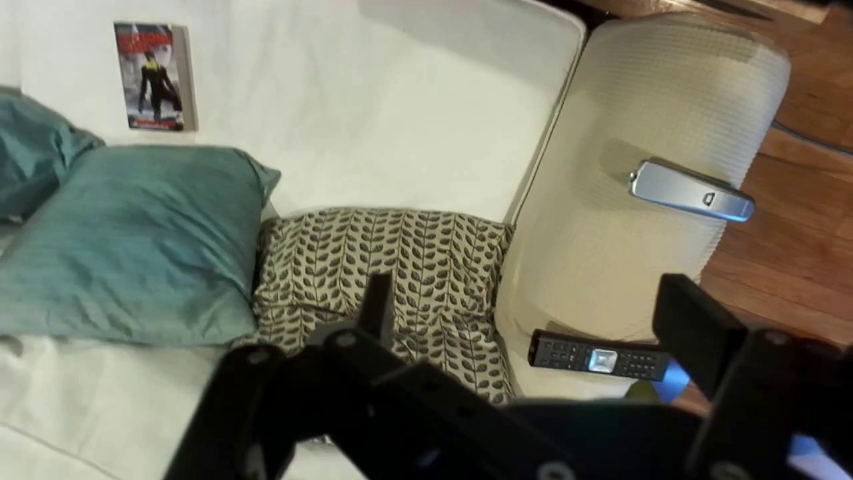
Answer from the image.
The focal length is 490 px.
the grey remote at pixel <691, 192> physical width: 0.047 meters
far object the teal pillow at pixel <146, 247> vs the grey remote at pixel <691, 192>: the teal pillow
distance from the teal pillow at pixel <146, 247> to the black remote at pixel <600, 357>: 0.669 meters
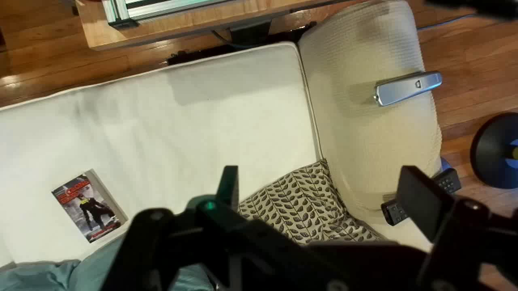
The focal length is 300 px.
far object the leaf-patterned pillow vs the grey remote: the leaf-patterned pillow
distance from the book at pixel <90, 206> to the grey remote at pixel <408, 88>: 0.836 meters
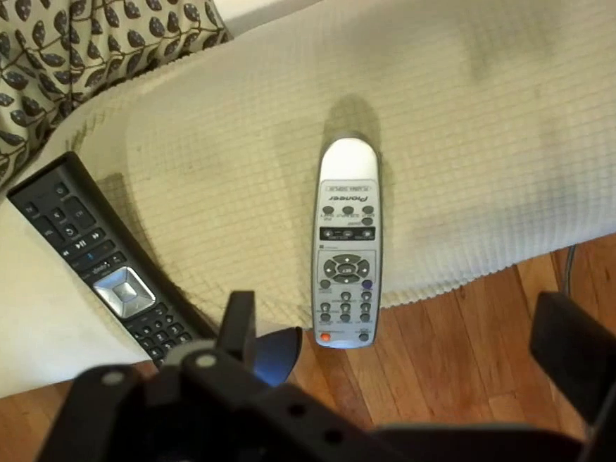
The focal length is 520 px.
distance from the grey remote at pixel <347, 243> to the black remote at pixel <110, 258>: 0.155 meters
